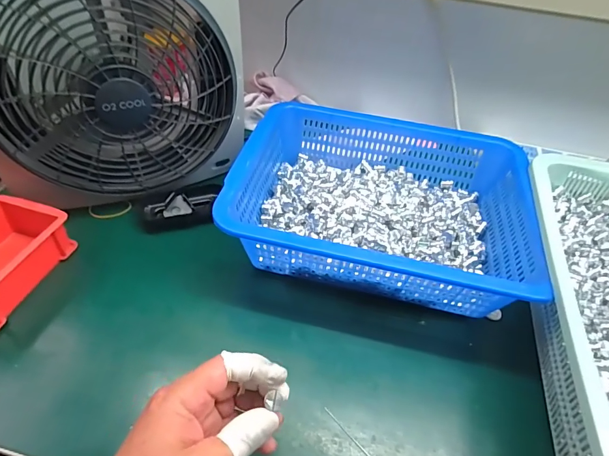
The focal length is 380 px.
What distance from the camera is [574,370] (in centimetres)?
28.8

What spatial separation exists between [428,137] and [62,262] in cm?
49.9

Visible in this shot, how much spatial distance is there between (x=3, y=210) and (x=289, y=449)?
420 millimetres

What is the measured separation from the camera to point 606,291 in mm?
405

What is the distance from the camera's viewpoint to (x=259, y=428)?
0.265 m

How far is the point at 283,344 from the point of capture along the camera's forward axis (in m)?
0.410

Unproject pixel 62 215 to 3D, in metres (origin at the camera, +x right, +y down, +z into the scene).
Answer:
(-0.274, -0.014, 0.434)

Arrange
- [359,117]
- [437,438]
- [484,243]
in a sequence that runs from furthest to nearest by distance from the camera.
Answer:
[359,117], [484,243], [437,438]

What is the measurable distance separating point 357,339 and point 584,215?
33.2 centimetres

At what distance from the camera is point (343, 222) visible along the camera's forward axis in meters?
0.447

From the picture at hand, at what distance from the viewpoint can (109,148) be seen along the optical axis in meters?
0.465

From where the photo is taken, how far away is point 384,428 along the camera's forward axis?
357 millimetres

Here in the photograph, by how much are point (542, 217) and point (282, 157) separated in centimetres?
33.6

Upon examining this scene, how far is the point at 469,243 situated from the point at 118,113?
0.449m

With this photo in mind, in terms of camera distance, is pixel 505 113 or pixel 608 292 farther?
pixel 505 113

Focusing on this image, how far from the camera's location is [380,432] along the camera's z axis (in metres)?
0.354

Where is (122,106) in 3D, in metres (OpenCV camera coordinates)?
(-0.203, -0.136, 0.427)

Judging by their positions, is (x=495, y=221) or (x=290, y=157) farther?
(x=290, y=157)

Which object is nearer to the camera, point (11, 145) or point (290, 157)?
point (11, 145)

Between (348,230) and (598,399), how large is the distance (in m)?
0.261

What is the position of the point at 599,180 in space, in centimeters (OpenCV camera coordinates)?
(37.1, -6.0, 48.2)

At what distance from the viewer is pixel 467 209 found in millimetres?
514

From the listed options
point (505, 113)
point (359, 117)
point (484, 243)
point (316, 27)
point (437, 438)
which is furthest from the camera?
point (505, 113)
